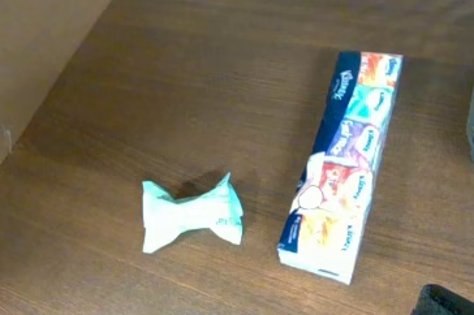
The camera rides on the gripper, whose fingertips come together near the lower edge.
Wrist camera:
What is the projected distance from the fingertips to the colourful long box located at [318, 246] along the approach direction (inches)? Roughly is fine.
=> The colourful long box: 10 inches.
Relative to the TCP, is the colourful long box off to the right?
=> yes
